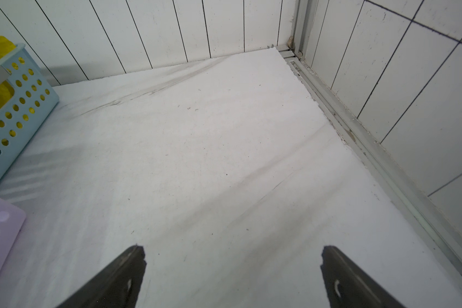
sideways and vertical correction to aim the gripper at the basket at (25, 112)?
291 millimetres left; 18 millimetres up
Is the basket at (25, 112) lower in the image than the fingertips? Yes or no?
no
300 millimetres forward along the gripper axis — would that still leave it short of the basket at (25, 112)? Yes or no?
no
